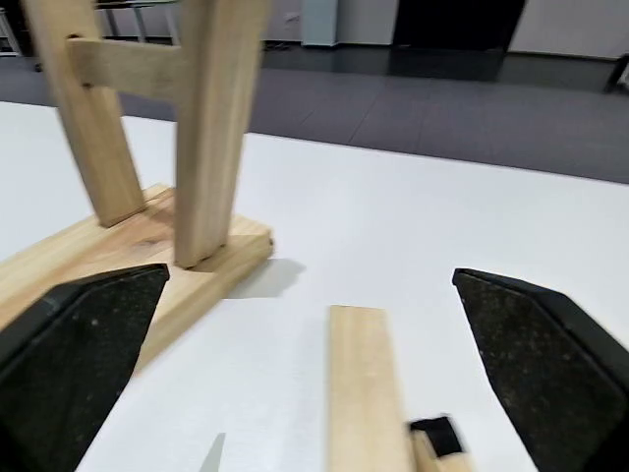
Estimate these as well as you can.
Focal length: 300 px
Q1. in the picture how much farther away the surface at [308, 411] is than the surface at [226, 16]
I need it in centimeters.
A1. 3.7 cm

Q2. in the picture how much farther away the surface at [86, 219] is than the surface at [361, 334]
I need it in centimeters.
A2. 8.1 cm

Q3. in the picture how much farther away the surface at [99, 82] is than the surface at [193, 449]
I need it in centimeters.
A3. 5.0 cm

